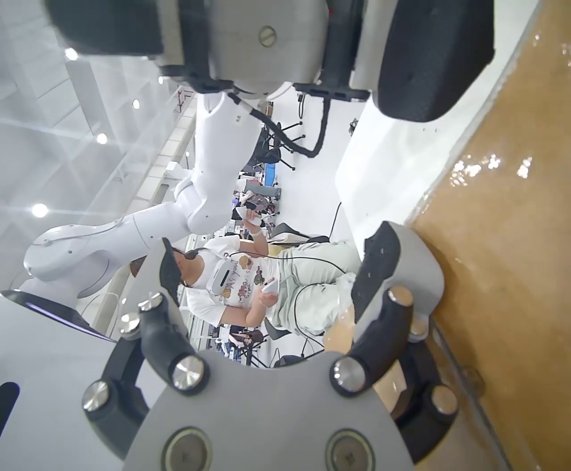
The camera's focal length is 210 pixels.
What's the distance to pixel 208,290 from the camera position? 985 millimetres.
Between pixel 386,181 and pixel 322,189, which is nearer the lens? Pixel 386,181.
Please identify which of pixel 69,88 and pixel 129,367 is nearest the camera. Pixel 129,367.
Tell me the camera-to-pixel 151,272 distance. 93 millimetres.
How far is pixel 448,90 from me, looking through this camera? 83 millimetres.
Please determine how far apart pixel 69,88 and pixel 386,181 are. 4908 millimetres.
